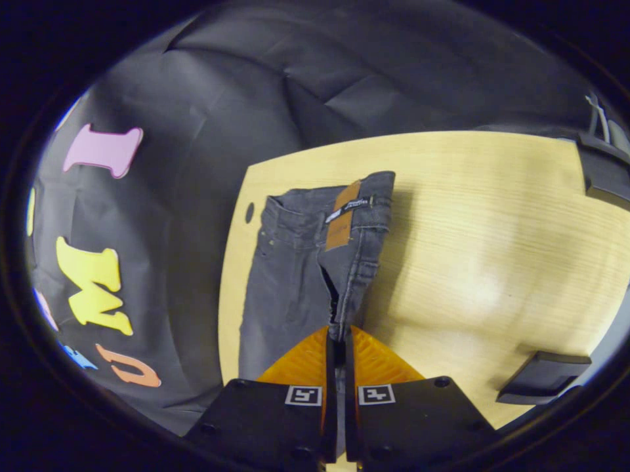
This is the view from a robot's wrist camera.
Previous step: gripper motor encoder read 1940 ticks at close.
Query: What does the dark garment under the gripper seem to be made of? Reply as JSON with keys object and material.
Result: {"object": "garment", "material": "denim"}
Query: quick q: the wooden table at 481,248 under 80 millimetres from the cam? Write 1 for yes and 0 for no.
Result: 0
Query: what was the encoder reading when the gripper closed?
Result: The encoder read 1940 ticks at close.
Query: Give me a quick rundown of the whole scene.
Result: A fisheye view looks down past a two-jaw gripper at a pair of dark grey jeans on a light wooden tabletop. Black sheeting covers the area behind and to the left, with colourful letter cutouts on the left side. A couple of black objects sit near the right edge of the table.
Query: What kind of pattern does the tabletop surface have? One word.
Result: Woodgrain
